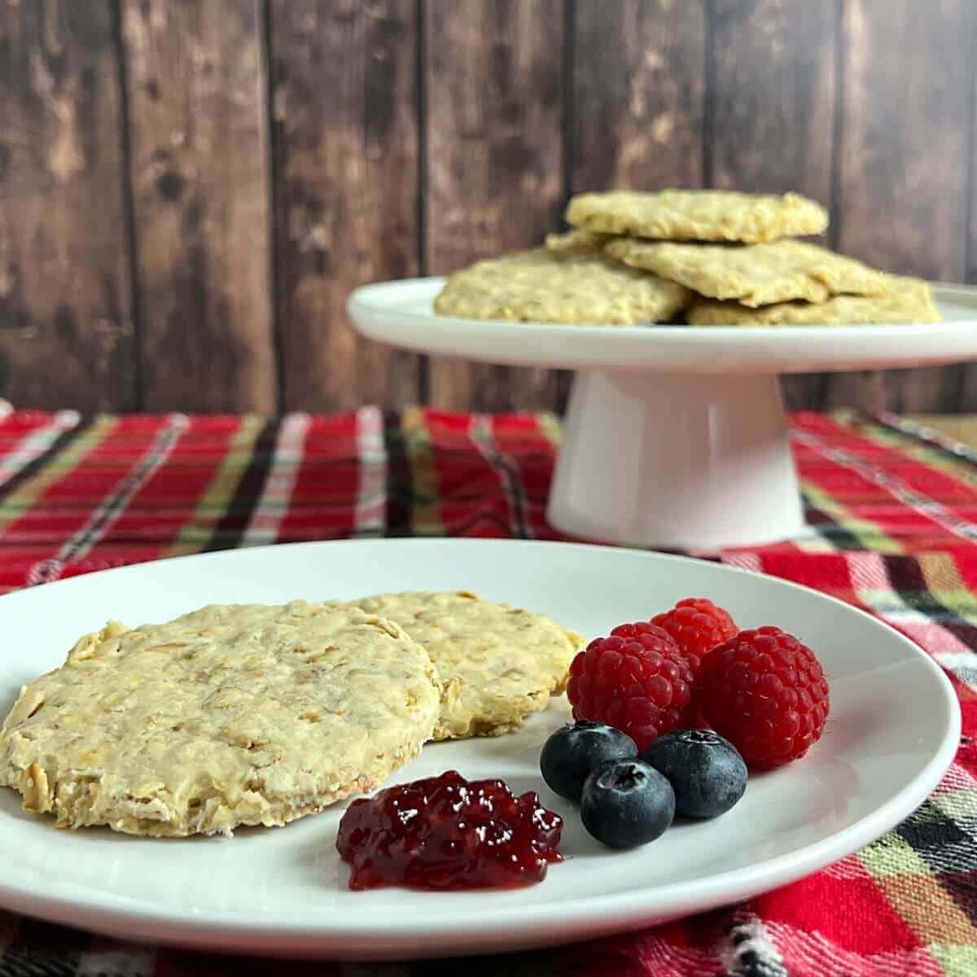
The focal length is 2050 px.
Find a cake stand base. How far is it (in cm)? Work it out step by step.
Location: (676, 462)
Opposite edges: (558, 456), (793, 468)
Apparent span = √((793 - 558)² + (468 - 456)²) = 235 px
Real span ≈ 6.3 cm
Depth = focal length · real span / apparent span = 2050 · 6.3 / 235 = 55.0 cm
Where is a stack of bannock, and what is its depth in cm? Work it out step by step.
Location: (685, 268)
Opposite edges: (458, 272), (927, 287)
Apparent span = √((927 - 458)² + (287 - 272)²) = 469 px
Real span ≈ 12.0 cm
Depth = focal length · real span / apparent span = 2050 · 12.0 / 469 = 52.5 cm
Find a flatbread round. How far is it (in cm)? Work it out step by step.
Location: (753, 270)
Opposite edges: (605, 249), (886, 282)
Apparent span = √((886 - 605)² + (282 - 249)²) = 283 px
Real span ≈ 7.1 cm
Depth = focal length · real span / apparent span = 2050 · 7.1 / 283 = 51.4 cm
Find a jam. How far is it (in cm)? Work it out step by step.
Location: (448, 836)
Opposite edges: (336, 840), (558, 834)
Apparent span = √((558 - 336)² + (840 - 834)²) = 222 px
Real span ≈ 3.6 cm
Depth = focal length · real span / apparent span = 2050 · 3.6 / 222 = 33.2 cm
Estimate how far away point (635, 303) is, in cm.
50.9
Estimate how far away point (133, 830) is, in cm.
33.6
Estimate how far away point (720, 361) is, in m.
0.483
